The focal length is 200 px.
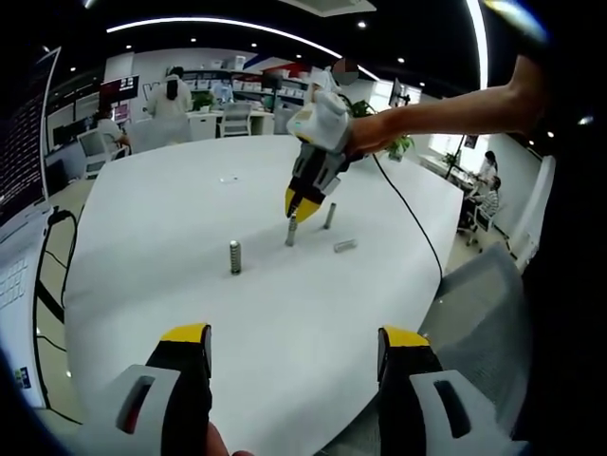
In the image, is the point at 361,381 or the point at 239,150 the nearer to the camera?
the point at 361,381

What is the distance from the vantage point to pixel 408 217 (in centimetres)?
57.2

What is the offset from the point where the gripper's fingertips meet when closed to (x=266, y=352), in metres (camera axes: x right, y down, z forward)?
(-0.041, 0.078, 0.092)

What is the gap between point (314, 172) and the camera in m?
0.303

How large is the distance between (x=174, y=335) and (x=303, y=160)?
0.292 m

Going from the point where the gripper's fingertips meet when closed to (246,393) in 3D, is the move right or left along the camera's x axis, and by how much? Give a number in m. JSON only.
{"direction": "left", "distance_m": 0.060}

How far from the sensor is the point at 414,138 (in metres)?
4.474

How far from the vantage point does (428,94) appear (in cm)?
374.7

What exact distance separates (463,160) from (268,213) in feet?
10.406

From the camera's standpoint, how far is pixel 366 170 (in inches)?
35.16

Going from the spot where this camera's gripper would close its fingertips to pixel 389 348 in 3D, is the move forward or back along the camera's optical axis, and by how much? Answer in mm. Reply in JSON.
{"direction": "back", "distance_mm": 35}

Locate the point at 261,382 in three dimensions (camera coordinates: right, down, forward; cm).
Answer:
(-4.1, 16.0, 17.7)

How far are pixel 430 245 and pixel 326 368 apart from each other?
17.29 inches

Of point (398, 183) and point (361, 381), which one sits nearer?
point (361, 381)

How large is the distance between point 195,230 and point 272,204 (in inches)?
7.61

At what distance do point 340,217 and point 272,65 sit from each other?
6.481m

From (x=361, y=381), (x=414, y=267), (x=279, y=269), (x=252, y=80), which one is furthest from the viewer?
(x=252, y=80)

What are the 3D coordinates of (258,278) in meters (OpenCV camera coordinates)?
(-0.061, 0.063, 0.294)

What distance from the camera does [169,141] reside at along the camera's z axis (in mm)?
959

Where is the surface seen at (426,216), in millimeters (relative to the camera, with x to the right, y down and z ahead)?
(464, -77, 621)

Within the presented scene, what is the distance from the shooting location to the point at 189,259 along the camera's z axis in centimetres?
29.4

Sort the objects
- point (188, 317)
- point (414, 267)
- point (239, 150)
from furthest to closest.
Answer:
1. point (239, 150)
2. point (414, 267)
3. point (188, 317)

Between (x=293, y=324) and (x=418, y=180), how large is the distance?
1.187 metres

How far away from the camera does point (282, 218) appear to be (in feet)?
1.418

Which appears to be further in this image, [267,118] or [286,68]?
[286,68]

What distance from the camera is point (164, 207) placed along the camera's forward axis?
1.284 feet

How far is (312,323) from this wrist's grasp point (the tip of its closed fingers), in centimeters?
14.7
